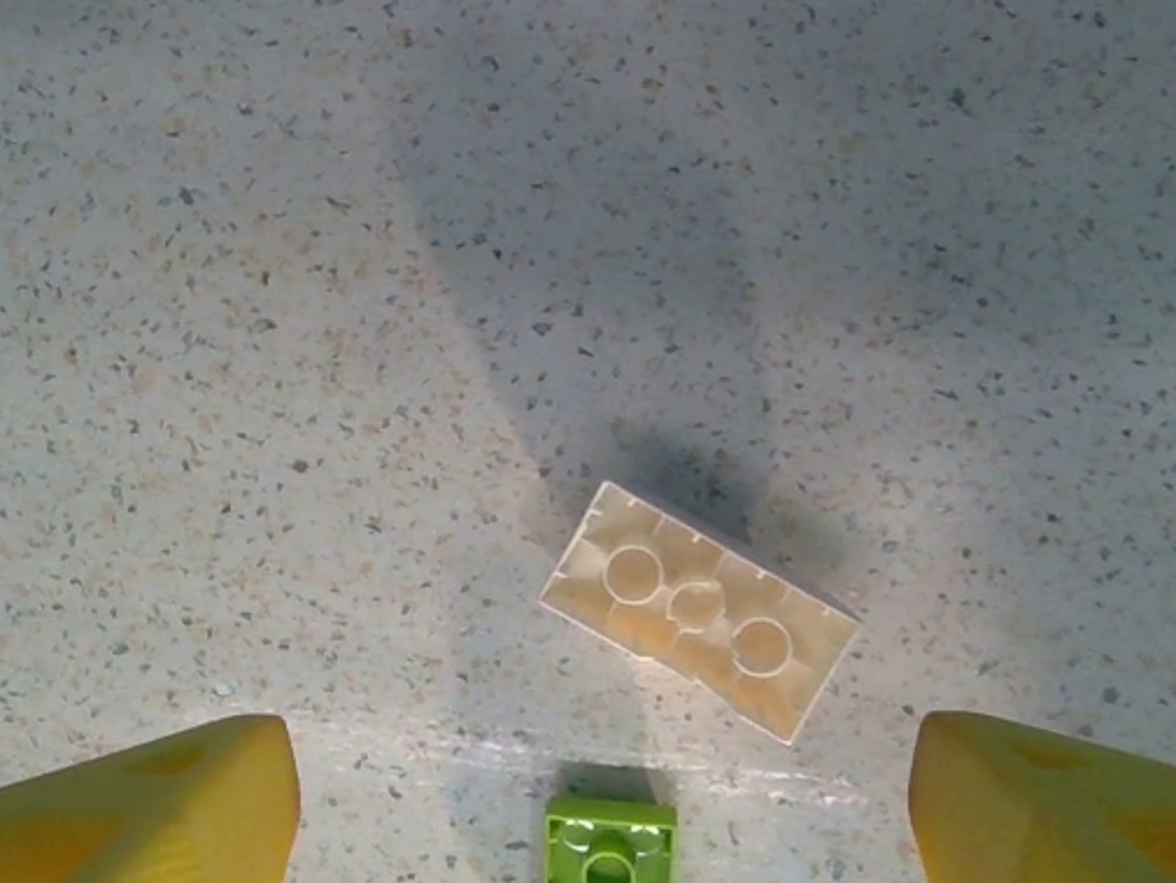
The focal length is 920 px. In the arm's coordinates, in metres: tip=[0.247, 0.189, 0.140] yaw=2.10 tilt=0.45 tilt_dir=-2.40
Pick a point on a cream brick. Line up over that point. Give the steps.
Cream brick: pixel (699, 611)
Going straight down, the gripper lands at: (649, 574)
Gap right in the picture ≈ 0.012 m
Gap up in the picture ≈ -0.008 m
Picture right, in the arm's axes = (cos(yaw), sin(yaw)) = (cos(2.10), sin(2.10)) = (-0.505, 0.863)
Picture up, in the arm's axes = (-sin(yaw), cos(yaw)) = (-0.863, -0.505)
Move = gap right · picture right + gap up · picture up = 0.012 · (-0.505, 0.863) + (-0.008) · (-0.863, -0.505) = (0.001, 0.014) m
Goal = tip + move = (0.247, 0.189) + (0.001, 0.014) = (0.248, 0.203) m
Distance to move = √(0.001² + 0.014²) = 0.014 m
Lined up already (within 0.02 m)? 0.014 < 0.02, so yes
